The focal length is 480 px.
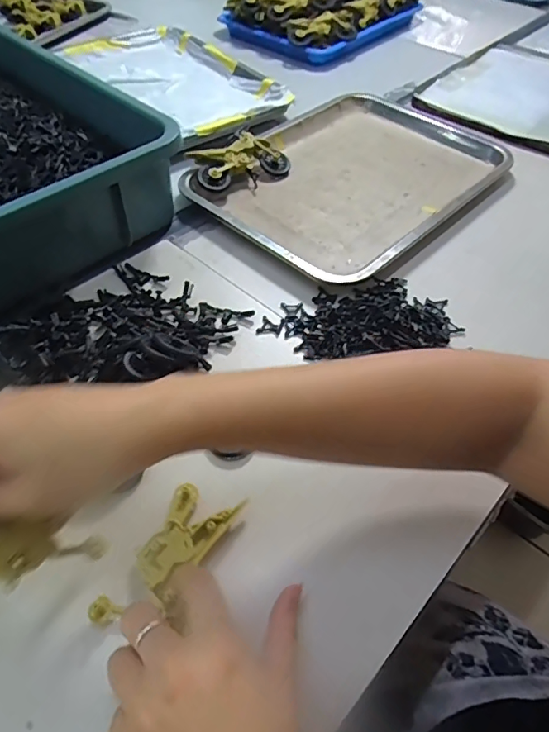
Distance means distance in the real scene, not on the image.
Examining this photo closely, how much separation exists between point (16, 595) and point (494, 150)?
0.692 meters

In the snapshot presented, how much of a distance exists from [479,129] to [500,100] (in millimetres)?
119

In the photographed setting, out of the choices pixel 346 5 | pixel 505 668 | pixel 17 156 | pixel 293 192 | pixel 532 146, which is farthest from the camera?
pixel 346 5

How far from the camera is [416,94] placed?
734 millimetres

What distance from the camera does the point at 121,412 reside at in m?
0.233

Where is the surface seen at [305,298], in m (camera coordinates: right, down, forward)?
(0.030, -0.065, 0.465)

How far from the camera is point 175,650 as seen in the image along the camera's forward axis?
22.5cm

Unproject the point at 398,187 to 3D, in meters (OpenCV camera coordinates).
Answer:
(0.151, -0.216, 0.586)

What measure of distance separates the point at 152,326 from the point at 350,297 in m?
0.186

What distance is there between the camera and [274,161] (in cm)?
59.0

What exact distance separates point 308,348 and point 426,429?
0.539 feet

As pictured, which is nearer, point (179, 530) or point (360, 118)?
point (179, 530)

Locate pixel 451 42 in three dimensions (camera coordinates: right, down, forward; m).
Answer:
(0.466, -0.854, 1.277)

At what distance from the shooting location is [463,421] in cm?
27.2

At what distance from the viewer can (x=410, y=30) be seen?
3.222ft

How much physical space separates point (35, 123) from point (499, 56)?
763 millimetres

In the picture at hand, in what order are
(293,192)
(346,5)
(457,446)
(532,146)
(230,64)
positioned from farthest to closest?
(346,5) → (230,64) → (532,146) → (293,192) → (457,446)

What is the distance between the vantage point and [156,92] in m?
0.733

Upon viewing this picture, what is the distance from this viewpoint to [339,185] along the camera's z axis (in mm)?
590

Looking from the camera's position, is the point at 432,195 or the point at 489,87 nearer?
the point at 432,195

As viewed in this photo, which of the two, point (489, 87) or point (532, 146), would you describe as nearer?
point (532, 146)

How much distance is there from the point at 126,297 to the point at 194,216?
0.143 m

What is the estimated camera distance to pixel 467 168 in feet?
2.021
